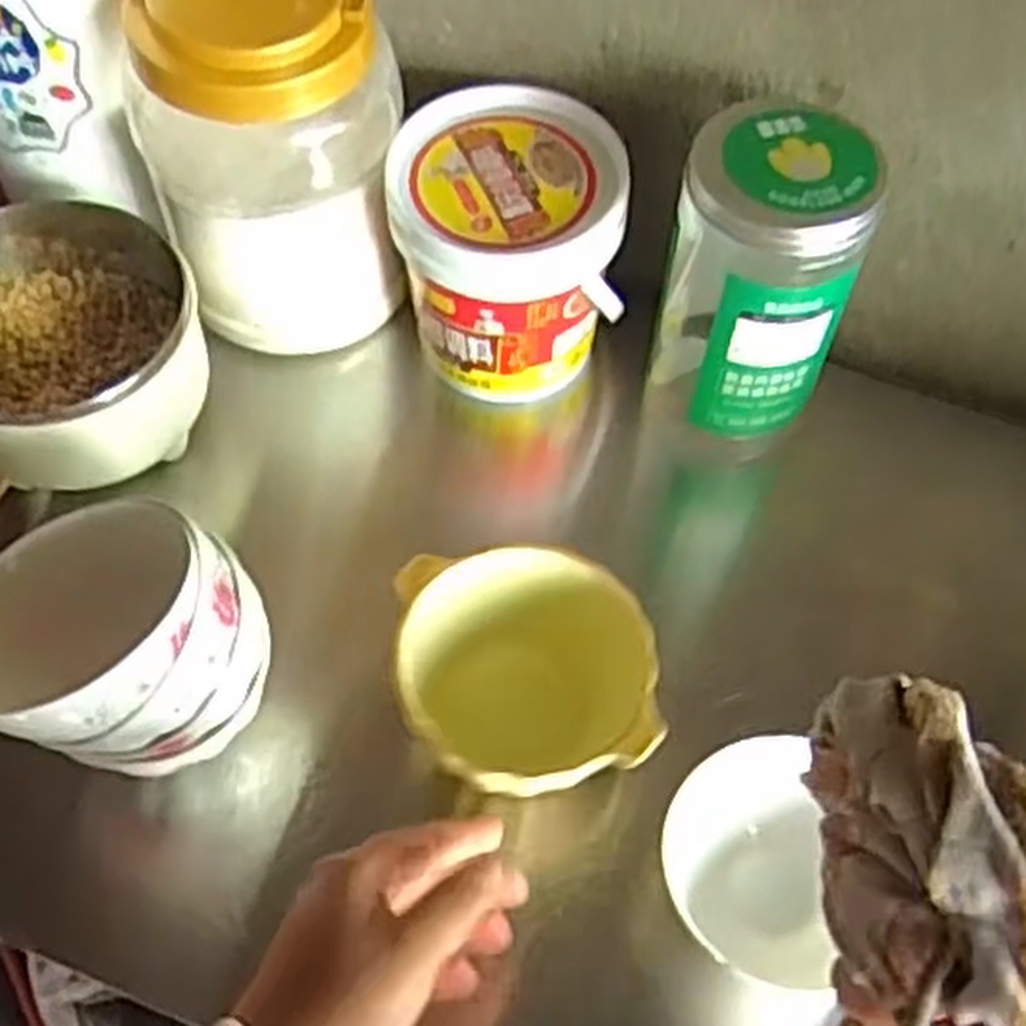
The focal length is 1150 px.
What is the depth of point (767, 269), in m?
0.590
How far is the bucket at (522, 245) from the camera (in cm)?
66.3
